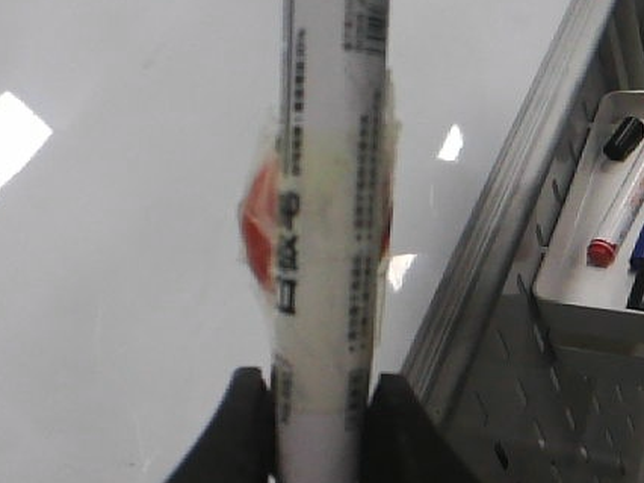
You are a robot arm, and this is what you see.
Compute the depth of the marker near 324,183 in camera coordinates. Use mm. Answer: 101mm
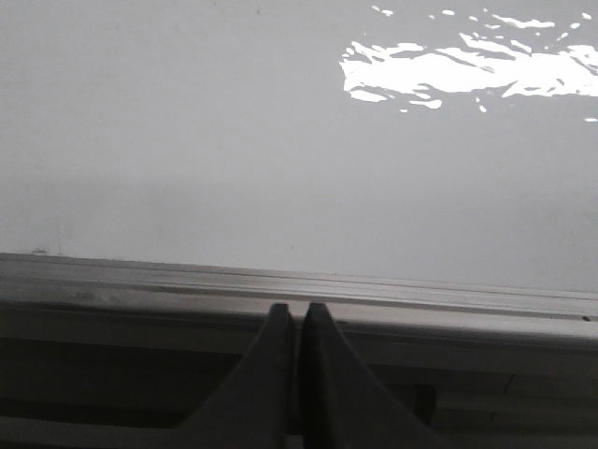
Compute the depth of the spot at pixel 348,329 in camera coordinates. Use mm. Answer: 178mm
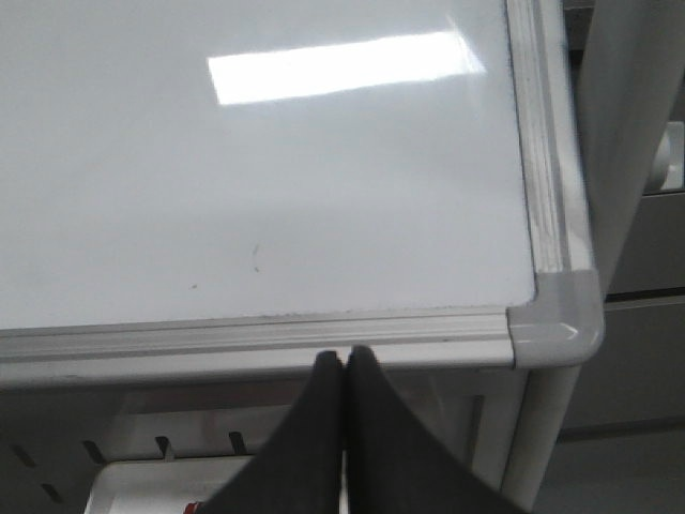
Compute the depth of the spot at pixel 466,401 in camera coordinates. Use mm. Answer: 230mm
